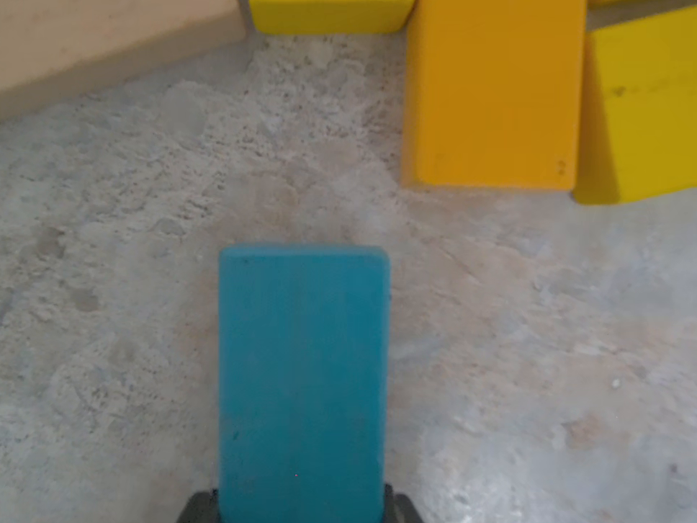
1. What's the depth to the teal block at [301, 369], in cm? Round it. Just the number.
8
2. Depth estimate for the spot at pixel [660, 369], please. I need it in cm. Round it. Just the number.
10
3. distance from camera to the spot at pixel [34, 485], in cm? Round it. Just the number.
9
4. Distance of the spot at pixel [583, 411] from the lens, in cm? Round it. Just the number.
10
